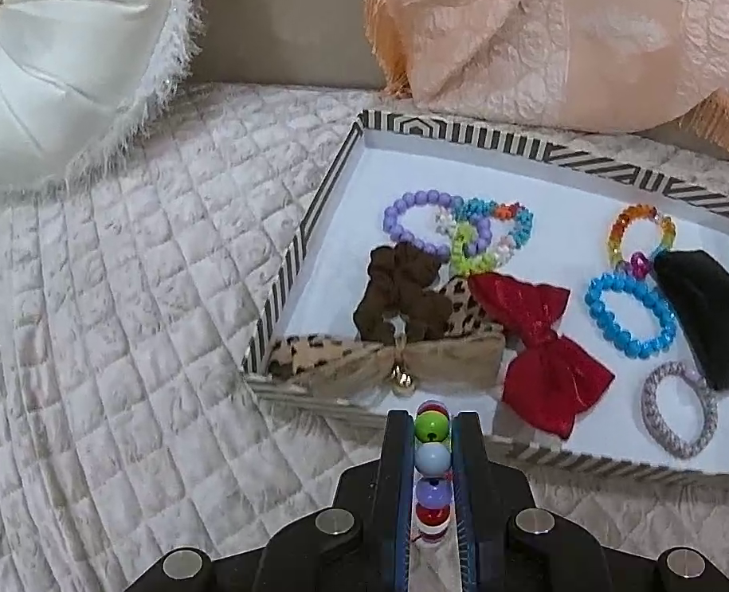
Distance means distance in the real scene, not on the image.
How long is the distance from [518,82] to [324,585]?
0.42 metres

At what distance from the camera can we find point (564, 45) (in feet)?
1.16

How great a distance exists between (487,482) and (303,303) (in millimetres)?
232

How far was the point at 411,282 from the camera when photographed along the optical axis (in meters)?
0.29

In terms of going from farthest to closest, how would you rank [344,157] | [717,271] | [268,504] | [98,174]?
[98,174] > [344,157] > [717,271] > [268,504]

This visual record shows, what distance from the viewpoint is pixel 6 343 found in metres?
0.31

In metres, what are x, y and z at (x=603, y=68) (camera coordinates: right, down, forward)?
(0.194, -0.195, 0.347)

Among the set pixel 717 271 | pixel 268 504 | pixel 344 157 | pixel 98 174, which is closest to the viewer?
pixel 268 504

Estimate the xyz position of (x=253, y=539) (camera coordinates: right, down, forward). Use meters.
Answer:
(-0.062, 0.127, 0.234)

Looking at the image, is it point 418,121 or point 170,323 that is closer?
point 170,323

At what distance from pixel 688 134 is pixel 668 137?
2.2 centimetres

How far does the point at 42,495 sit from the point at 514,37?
49.3 cm

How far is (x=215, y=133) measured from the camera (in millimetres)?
424

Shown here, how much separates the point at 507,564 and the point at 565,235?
11.85 inches

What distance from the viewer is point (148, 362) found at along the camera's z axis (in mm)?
299

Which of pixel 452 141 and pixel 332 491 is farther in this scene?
pixel 452 141

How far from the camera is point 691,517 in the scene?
0.715 feet

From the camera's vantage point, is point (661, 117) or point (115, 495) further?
point (661, 117)

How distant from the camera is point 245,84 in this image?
0.50 m

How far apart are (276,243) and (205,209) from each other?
0.240 feet

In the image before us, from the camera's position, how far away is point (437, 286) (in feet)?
1.02

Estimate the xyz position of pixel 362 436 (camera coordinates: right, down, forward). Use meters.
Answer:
(-0.002, 0.077, 0.264)

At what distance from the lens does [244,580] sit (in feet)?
0.23
